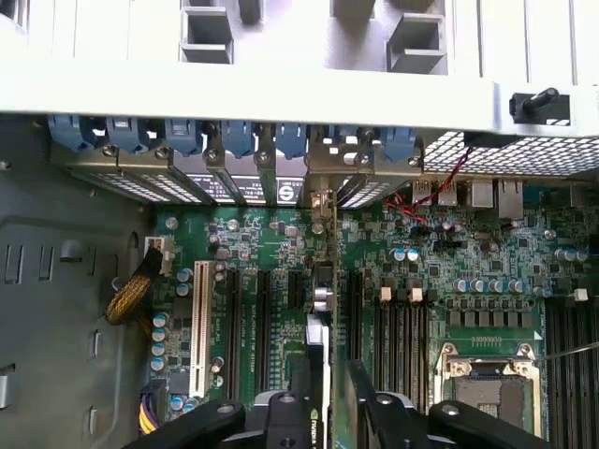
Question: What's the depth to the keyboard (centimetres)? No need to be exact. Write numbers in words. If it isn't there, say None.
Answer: None

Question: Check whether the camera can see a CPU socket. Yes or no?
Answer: Yes.

